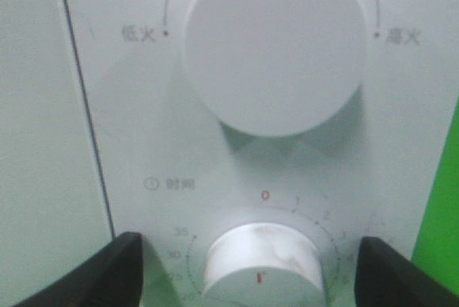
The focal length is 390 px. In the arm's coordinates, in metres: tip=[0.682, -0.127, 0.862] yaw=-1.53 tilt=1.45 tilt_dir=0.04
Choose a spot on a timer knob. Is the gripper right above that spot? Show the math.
Timer knob: pixel (266, 282)
Where the gripper would land: (254, 262)
Offset right in the picture ≈ 0.003 m
Offset up in the picture ≈ -0.012 m
Picture right, in the arm's axes = (cos(yaw), sin(yaw)) = (cos(-1.53), sin(-1.53)) = (0.041, -0.999)
Picture up, in the arm's axes = (-sin(yaw), cos(yaw)) = (0.999, 0.041)
Move = offset right · picture right + offset up · picture up = 0.003 · (0.041, -0.999) + (-0.012) · (0.999, 0.041) = (-0.012, -0.003) m
Goal = tip + move = (0.682, -0.127) + (-0.012, -0.003) = (0.670, -0.130) m
Distance to move = √((-0.012)² + (-0.003)²) = 0.012 m
Lined up (within 0.02 m)? 0.012 < 0.02, so yes
